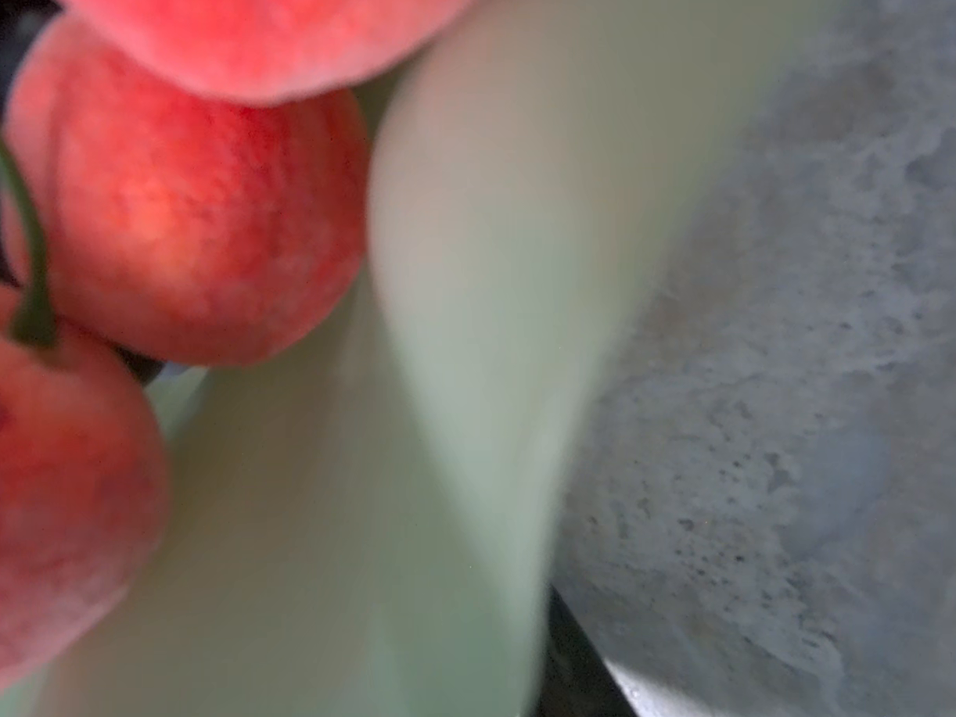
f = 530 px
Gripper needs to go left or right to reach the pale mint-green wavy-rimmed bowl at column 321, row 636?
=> Left
